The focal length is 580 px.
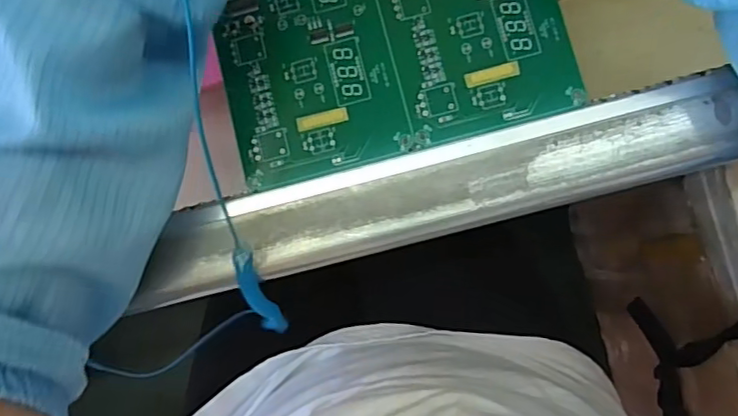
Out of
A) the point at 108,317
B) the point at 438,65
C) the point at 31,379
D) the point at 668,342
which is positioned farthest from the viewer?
the point at 668,342

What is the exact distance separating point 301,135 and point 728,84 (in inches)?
9.56

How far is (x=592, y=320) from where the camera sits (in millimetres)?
1065

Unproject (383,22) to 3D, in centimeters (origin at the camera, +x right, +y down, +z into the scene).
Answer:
(0.9, -11.3, 34.6)

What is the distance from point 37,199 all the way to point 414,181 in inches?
7.31

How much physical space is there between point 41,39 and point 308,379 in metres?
0.314

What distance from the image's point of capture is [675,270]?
69.0cm

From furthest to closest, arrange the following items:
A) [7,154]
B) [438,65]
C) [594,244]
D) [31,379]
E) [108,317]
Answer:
[594,244] > [438,65] > [108,317] > [31,379] > [7,154]

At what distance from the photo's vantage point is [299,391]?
0.446 meters

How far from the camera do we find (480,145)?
12.97 inches

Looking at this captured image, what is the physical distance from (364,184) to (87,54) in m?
0.158

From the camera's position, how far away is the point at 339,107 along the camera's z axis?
1.128 ft

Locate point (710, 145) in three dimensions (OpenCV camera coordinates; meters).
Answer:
(0.189, -0.035, 0.322)

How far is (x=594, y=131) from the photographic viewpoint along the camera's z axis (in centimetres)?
32.3

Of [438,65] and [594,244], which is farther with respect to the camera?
[594,244]

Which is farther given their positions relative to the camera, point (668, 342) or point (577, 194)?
point (668, 342)

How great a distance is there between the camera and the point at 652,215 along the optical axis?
2.373 ft

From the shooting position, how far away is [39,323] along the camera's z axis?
0.879 ft

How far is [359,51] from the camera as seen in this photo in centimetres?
34.6

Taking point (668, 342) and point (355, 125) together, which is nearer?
point (355, 125)

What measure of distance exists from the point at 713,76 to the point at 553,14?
0.096 metres

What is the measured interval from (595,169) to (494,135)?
58mm

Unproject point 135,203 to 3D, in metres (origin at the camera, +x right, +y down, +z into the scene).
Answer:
(-0.111, -0.003, 0.275)
